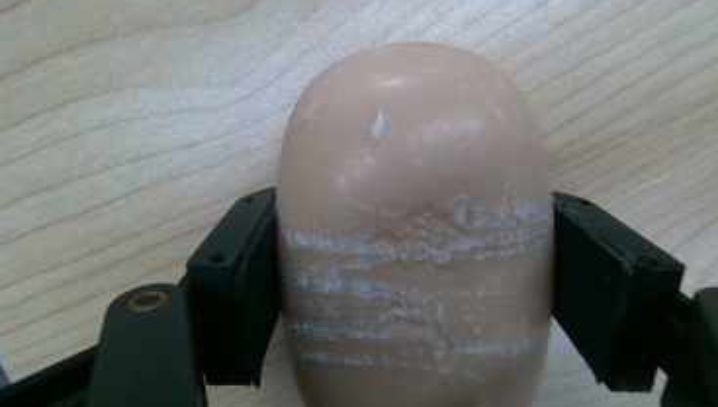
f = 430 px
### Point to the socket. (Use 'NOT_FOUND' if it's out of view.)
NOT_FOUND

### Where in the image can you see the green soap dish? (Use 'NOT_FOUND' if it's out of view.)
NOT_FOUND

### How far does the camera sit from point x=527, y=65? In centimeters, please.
About 10.1 cm

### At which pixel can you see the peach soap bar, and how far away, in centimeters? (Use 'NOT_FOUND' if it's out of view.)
x=413, y=243, 6.8 cm

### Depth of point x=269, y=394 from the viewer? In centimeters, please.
About 11.2 cm

